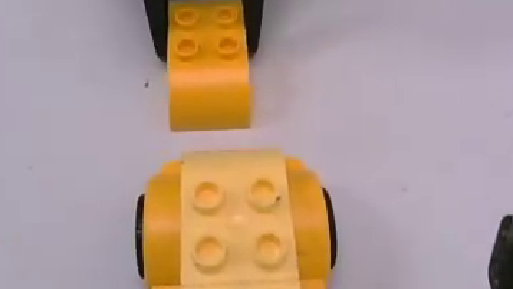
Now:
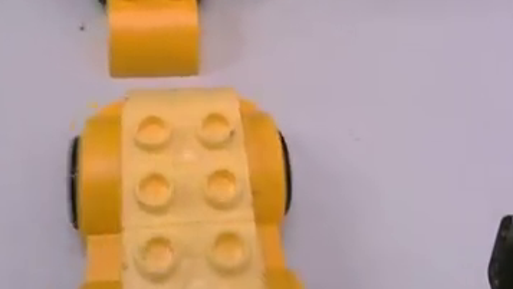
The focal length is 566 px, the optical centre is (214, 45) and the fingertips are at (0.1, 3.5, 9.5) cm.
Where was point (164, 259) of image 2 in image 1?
out of view
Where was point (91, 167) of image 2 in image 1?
[154, 225]
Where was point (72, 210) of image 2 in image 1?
[138, 260]
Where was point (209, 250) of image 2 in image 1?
out of view
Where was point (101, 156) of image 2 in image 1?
[162, 215]
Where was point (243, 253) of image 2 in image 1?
out of view
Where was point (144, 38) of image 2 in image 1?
[200, 95]
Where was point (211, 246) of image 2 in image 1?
out of view
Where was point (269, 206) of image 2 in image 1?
[314, 264]
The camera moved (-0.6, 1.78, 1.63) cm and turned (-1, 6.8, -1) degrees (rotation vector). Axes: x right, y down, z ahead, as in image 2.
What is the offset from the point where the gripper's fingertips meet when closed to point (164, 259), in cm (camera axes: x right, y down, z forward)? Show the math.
Match in image 1: out of view, so can't triangulate
Estimated depth ≈ 12.3 cm
Right of the camera = (x − centre x) × depth ÷ focal length = (164 − 214) × 12.3 ÷ 566 = -1.1 cm
Down from the camera = (y − centre y) × depth ÷ focal length = (259 − 45) × 12.3 ÷ 566 = 4.7 cm
Offset = (right, down, depth) − fingertips = (-1.1, 4.7, 12.3) − (0.1, 3.5, 9.5) = (-1.2, 1.2, 2.8) cm
Between the fingers? no
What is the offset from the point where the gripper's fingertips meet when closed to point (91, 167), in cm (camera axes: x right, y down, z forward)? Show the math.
Match in image 1: (154, 225)
Lens distortion: small
Without the rotation = (154, 225) rotated by (1, -6.8, 1) degrees = (82, 216)
Disparity in y = 216 − 167 = 49 px
Pixels from centre = 216 − 45 = 171 px
Depth = (focal length × move down − pixels from centre × move ahead) ÷ disparity = (566 × 1.78 − 171 × 1.63) ÷ 49 = (1007.48 − 278.73) ÷ 49 = 728.75 ÷ 49 = 14.9 cm
Right of the camera = (x − centre x) × depth ÷ focal length = (91 − 214) × 14.9 ÷ 566 = -3.2 cm
Down from the camera = (y − centre y) × depth ÷ focal length = (167 − 45) × 14.9 ÷ 566 = 3.2 cm
Offset = (right, down, depth) − fingertips = (-3.2, 3.2, 14.9) − (0.1, 3.5, 9.5) = (-3.3, -0.3, 5.4) cm
Between the fingers? no
